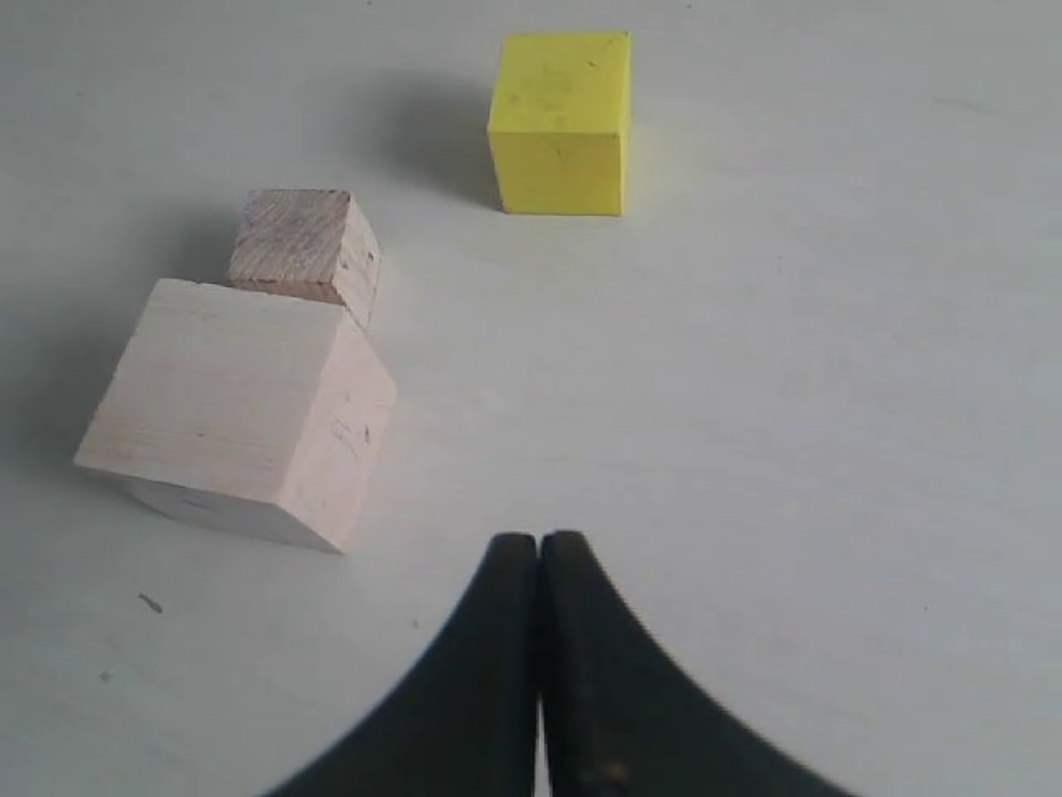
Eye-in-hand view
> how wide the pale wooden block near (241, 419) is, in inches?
That'd be about 4.3 inches.
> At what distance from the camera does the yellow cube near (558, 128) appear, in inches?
Roughly 14.3 inches from the viewpoint.
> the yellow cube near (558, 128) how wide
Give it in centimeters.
Just about 6.4 centimeters.
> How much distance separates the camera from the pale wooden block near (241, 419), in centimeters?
About 29.7 centimeters from the camera.
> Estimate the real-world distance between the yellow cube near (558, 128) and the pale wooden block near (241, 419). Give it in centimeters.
Around 18.4 centimeters.
